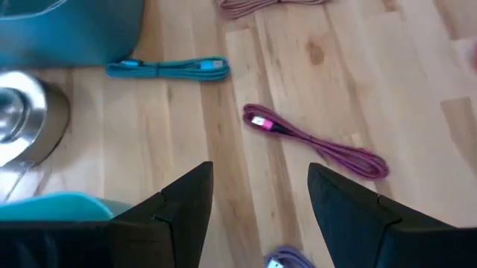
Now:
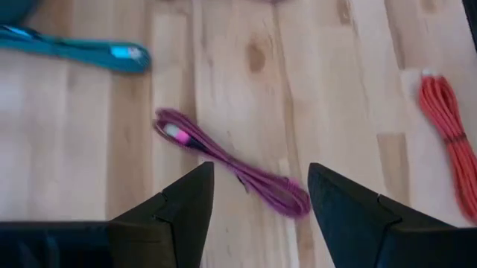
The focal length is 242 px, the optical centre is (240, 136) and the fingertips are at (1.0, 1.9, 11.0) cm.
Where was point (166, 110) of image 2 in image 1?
[249, 105]
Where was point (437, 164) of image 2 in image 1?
out of view
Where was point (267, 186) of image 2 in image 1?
[345, 156]
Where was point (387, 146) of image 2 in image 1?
[451, 109]
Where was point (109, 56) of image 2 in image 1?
[198, 70]
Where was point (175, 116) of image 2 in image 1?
[258, 109]
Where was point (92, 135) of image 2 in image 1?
[193, 133]
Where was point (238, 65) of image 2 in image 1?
[302, 61]
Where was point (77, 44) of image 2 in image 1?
[172, 65]
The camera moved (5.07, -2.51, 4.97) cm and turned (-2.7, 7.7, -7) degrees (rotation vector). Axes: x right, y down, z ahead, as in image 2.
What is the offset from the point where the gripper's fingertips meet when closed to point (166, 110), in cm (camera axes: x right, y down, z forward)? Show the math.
Same point in image 1: (249, 105)
Lens distortion: small
With the camera's turn undone = (249, 105) rotated by (2.7, -7.7, 7) degrees = (221, 93)
Disparity in x = 221 - 166 = 55 px
Pixels from centre = 221 - 240 = -19 px
Depth = (focal length * move right - pixels from centre * move ahead) / disparity = (242 * 5.07 - (-19) * 4.97) / 55 = (1226.94 - (-94.43)) / 55 = 1321.37 / 55 = 24.0 cm
Right of the camera = (x - centre x) * depth / focal length = (166 - 240) * 24.0 / 242 = -7.3 cm
Down from the camera = (y - centre y) * depth / focal length = (110 - 136) * 24.0 / 242 = -2.6 cm
From the fingertips = (right, down, depth) - fingertips = (-7.3, -2.6, 24.0) - (1.0, 1.9, 11.0) = (-8.3, -4.5, 13.0) cm
Between the fingers? no
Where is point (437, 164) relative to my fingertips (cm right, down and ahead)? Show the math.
Same point in image 1: out of view, so can't triangulate
Depth by eye ≈ 24.7 cm
Right of the camera ≈ 20.4 cm
Down from the camera ≈ 2.9 cm
From the fingertips = (right, down, depth) - fingertips = (20.4, 2.9, 24.7) - (1.0, 1.9, 11.0) = (19.4, 1.0, 13.7) cm
Between the fingers? no
